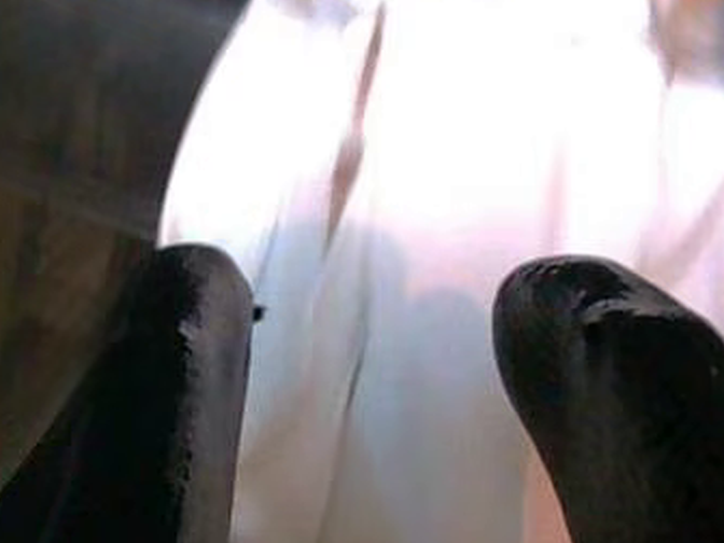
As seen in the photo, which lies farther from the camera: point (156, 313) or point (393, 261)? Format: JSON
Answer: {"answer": "point (393, 261)"}
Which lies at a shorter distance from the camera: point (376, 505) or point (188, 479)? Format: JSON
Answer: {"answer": "point (188, 479)"}
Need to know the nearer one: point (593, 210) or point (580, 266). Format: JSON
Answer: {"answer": "point (580, 266)"}
